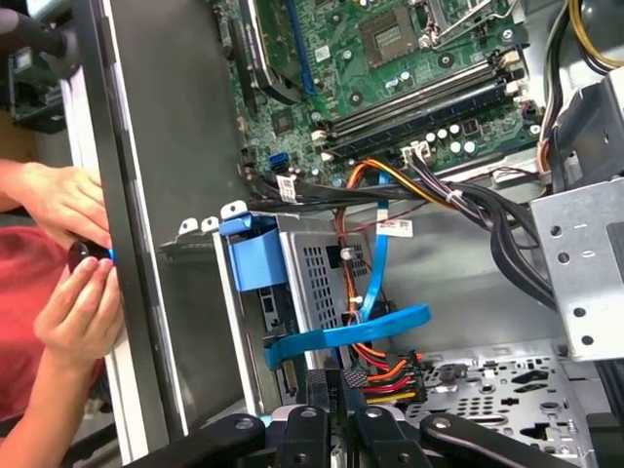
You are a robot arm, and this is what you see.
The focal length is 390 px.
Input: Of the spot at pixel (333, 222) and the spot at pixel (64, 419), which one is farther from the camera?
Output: spot at pixel (64, 419)
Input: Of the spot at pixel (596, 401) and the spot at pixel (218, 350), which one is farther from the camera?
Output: spot at pixel (218, 350)
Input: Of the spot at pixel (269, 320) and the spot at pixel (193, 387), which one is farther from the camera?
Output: spot at pixel (193, 387)
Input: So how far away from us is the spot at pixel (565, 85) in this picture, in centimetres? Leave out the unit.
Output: 26.6
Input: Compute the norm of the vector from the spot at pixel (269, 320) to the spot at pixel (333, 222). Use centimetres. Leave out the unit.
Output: 9.9
